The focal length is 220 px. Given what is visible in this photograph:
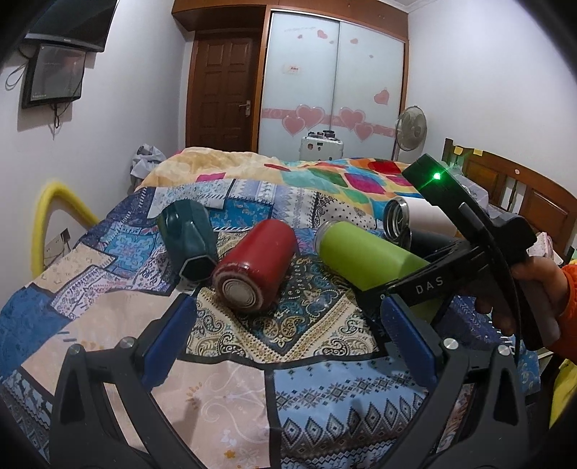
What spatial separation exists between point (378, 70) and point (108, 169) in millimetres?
2557

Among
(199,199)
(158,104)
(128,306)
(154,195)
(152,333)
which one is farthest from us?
(158,104)

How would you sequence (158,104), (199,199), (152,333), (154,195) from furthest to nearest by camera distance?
(158,104)
(154,195)
(199,199)
(152,333)

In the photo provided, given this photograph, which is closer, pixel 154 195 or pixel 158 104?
pixel 154 195

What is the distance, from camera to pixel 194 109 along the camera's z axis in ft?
7.380

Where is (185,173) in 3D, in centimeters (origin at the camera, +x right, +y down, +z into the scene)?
(-34.4, -19.5, 66.2)

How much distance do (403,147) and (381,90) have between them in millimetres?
741

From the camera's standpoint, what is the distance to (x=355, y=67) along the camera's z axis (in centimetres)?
169.2

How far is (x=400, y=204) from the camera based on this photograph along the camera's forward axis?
32.5cm

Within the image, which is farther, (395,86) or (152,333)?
(395,86)

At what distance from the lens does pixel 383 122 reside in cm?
198.4

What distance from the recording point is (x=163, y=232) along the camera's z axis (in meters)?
0.234

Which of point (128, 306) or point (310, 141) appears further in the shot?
point (310, 141)

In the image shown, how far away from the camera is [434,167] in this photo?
5.62 inches

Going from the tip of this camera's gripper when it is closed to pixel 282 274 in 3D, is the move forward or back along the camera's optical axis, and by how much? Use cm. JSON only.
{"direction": "forward", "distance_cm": 8.3}

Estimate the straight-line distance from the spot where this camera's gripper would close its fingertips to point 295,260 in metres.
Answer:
0.167

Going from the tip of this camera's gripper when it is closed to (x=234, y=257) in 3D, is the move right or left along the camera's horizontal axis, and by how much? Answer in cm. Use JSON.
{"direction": "left", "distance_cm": 4.7}

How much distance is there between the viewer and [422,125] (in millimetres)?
1531

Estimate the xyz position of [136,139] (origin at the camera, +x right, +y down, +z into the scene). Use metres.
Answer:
(-1.260, -0.773, 1.399)

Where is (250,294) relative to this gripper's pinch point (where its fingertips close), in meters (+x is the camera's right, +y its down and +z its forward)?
(-0.032, 0.018, 0.052)

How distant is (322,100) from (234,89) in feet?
3.643

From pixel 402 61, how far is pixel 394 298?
2713mm

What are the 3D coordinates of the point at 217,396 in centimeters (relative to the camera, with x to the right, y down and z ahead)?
(-5.0, 11.4, 11.7)

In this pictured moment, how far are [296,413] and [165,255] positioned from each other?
249mm

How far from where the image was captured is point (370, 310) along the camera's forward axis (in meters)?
0.195

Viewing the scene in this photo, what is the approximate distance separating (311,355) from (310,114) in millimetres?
2168

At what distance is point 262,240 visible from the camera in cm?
22.0
